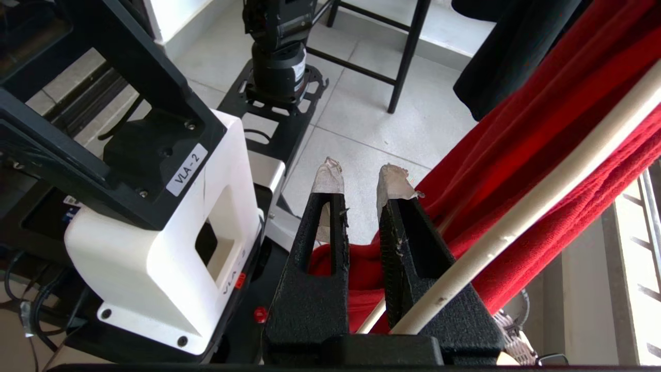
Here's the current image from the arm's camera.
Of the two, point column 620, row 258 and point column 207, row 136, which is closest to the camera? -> point column 207, row 136
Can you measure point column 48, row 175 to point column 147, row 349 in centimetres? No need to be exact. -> 29
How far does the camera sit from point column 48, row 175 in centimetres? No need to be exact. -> 18
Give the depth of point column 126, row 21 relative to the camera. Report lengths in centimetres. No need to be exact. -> 19
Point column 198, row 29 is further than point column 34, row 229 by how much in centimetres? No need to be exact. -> 99
